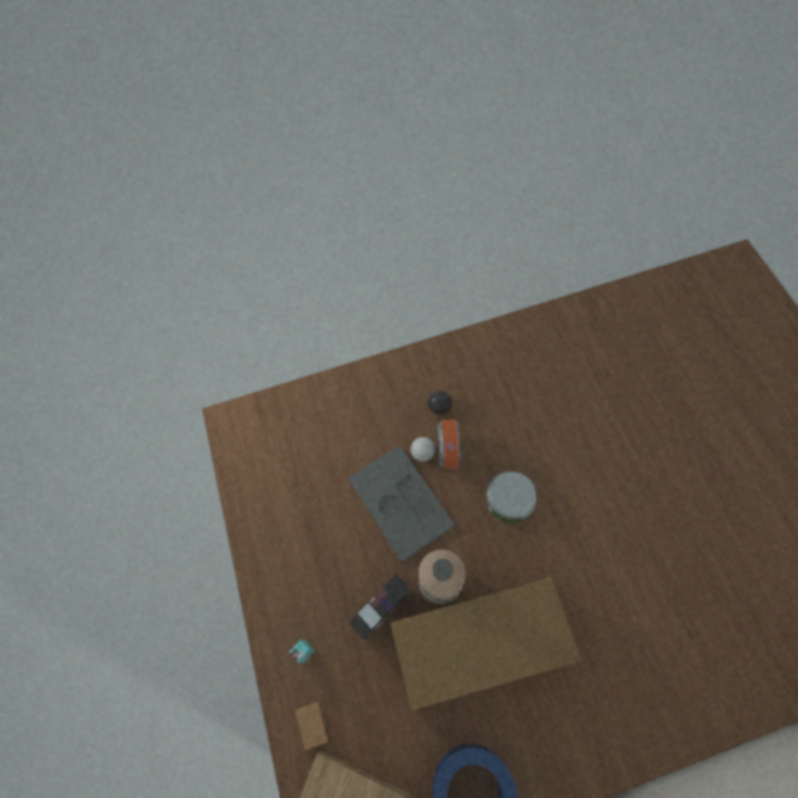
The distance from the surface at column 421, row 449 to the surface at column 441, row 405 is 9 centimeters.
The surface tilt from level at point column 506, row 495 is 0 deg.
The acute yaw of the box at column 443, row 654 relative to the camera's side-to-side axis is 15 deg.
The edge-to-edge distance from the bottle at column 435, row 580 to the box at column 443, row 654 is 1 centimeter.
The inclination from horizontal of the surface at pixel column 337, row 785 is 0 deg.
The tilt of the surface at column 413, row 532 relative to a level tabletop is 0 deg.
